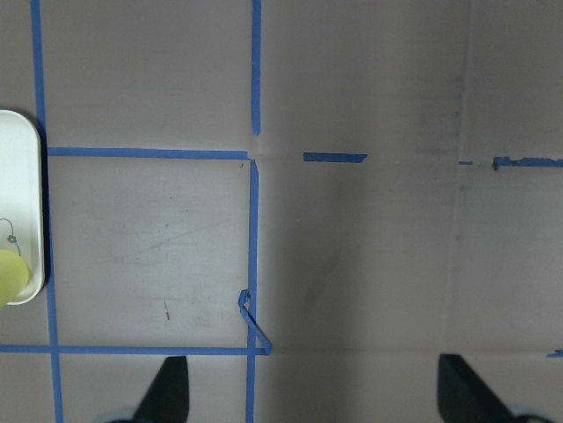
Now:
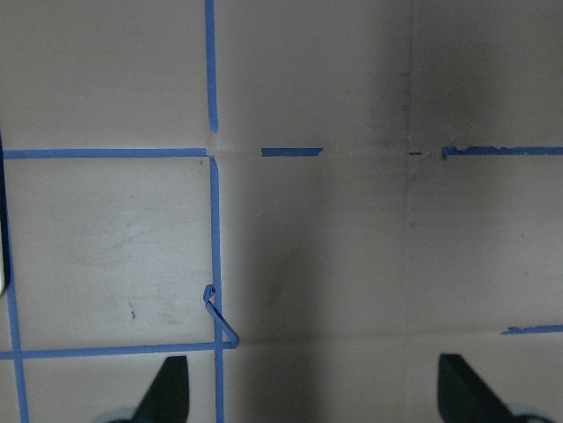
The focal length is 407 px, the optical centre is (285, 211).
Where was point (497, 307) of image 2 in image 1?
[545, 328]
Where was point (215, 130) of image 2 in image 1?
[257, 133]
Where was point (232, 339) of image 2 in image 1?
[265, 346]
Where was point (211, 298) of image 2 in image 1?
[246, 303]
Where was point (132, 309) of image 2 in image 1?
[167, 310]
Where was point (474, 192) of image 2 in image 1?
[527, 206]
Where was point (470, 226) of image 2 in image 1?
[520, 242]
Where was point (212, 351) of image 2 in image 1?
[245, 356]
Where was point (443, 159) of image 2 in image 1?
[495, 169]
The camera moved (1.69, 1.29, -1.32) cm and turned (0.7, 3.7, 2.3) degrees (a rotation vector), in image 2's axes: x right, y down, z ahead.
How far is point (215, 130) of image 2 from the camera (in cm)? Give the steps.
In image 1: (257, 133)
Lens distortion: small
With the camera's turn undone = (257, 133) rotated by (-0.7, -3.7, -2.3) degrees = (228, 139)
Shift in x = 228 − 215 = 13 px
Pixels from centre = 228 − 285 = -57 px
Depth = (focal length × move right − pixels from centre × move ahead) / shift = (407 × 1.69 − (-57) × (-1.32)) / 13 = (687.83 − 75.24) / 13 = 612.59 / 13 = 47.1 cm
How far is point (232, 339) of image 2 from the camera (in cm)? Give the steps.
In image 1: (265, 346)
Lens distortion: small
With the camera's turn undone = (265, 346) rotated by (-0.7, -3.7, -2.3) degrees = (244, 353)
Shift in y = 353 − 339 = 14 px
Pixels from centre = 353 − 211 = 142 px
Depth = (focal length × move down − pixels from centre × move ahead) / shift = (407 × 1.29 − 142 × (-1.32)) / 14 = (525.03 − (-187.44)) / 14 = 712.47 / 14 = 50.9 cm
